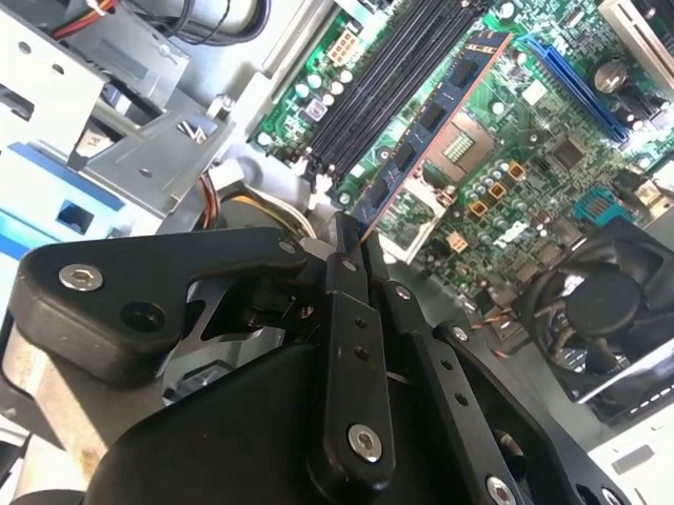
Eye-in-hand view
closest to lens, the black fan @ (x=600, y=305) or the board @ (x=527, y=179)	black fan
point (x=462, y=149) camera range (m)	0.294
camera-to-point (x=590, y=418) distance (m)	0.234
